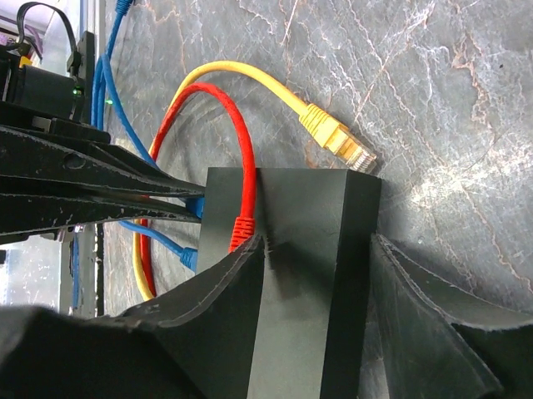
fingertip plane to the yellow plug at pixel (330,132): 43 mm
